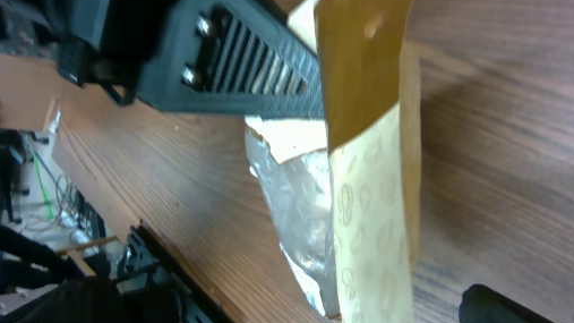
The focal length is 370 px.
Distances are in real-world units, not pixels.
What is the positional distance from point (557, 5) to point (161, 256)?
52.6 cm

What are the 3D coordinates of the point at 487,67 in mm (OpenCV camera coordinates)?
(157, -73, 287)

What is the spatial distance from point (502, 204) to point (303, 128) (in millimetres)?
205

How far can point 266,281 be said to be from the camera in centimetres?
42.1

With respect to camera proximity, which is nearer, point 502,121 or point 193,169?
point 502,121

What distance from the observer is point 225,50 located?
15.5 cm

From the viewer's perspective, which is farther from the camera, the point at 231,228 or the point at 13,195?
the point at 13,195

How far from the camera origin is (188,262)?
0.512 metres

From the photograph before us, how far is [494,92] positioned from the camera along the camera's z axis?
0.283 meters

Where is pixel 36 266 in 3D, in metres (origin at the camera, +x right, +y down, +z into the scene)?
(-1.217, 0.512, 1.756)

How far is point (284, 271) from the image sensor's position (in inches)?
15.94

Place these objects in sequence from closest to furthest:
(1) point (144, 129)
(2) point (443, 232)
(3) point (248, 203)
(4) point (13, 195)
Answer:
(2) point (443, 232), (3) point (248, 203), (1) point (144, 129), (4) point (13, 195)

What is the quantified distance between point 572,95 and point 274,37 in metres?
0.228

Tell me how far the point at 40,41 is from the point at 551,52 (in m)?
0.327

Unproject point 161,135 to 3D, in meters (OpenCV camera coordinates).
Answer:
(-0.194, -0.040, 0.565)

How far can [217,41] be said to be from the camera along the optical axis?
15.5cm

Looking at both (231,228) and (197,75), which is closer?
(197,75)

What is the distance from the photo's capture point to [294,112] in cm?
14.8

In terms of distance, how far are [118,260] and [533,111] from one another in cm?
56.8

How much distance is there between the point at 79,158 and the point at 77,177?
4.1 cm

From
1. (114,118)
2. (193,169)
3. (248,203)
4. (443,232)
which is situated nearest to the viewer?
(443,232)

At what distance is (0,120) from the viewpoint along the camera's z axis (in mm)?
756

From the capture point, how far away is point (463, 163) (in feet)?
0.967
